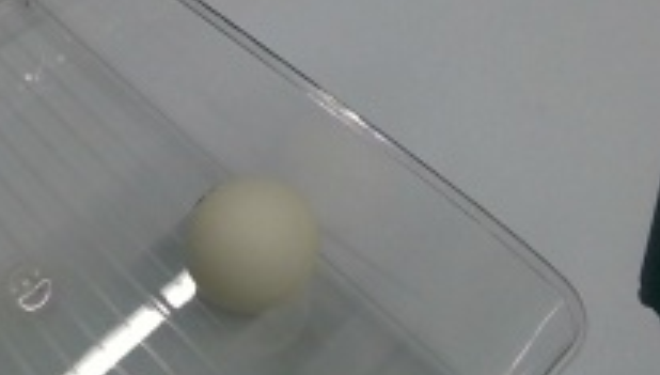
ball pixel: [251, 248]
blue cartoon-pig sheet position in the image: not in this picture
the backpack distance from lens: not in this picture
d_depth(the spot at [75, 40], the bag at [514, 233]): no bag visible
